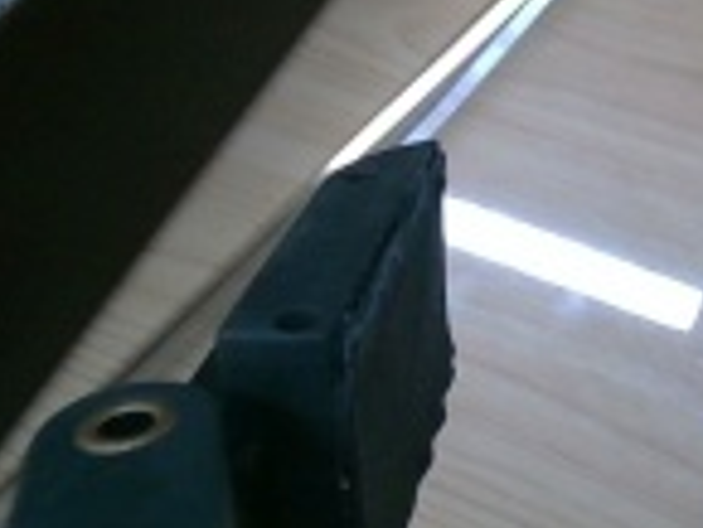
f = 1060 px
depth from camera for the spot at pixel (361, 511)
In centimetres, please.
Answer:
The depth is 7.6cm.
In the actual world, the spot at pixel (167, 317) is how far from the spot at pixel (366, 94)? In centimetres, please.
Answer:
approx 6.3cm
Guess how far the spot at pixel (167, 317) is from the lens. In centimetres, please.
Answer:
That's 22.8cm.
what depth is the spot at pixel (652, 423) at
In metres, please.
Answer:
It's about 0.180m away.
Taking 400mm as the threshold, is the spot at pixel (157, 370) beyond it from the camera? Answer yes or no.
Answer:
No
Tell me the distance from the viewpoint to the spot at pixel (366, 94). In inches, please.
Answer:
Around 9.5in.
